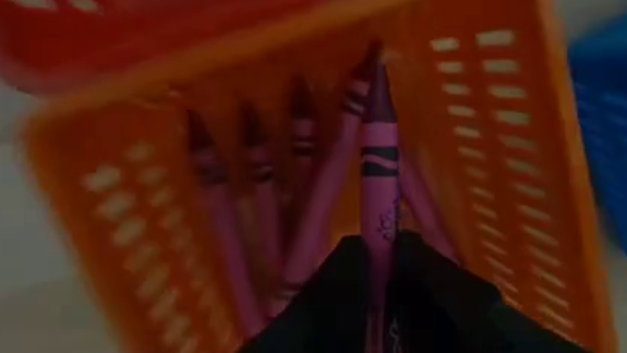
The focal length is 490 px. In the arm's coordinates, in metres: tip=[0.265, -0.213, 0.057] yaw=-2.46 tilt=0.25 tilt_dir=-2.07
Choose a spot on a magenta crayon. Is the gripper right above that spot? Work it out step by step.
Magenta crayon: pixel (376, 182)
Going straight down, the gripper lands at: (341, 197)
Error right in the picture ≈ -0.005 m (as if seen from straight overhead; perspective puts the point's pixel right of the landing spot)
Error up in the picture ≈ 0.019 m
Picture right, in the arm's axes = (cos(yaw), sin(yaw)) = (cos(-2.46), sin(-2.46)) = (-0.777, -0.630)
Picture up, in the arm's axes = (-sin(yaw), cos(yaw)) = (0.630, -0.777)
Move = error right × picture right + error up × picture up = -0.005 × (-0.777, -0.630) + 0.019 × (0.630, -0.777) = (0.016, -0.012) m
New position = tip + move = (0.265, -0.213) + (0.016, -0.012) = (0.281, -0.225) m
Distance to move = √(0.016² + (-0.012)²) = 0.02000 m
Lined up (within 0.02 m)? 0.02000 ≥ 0.02, so no
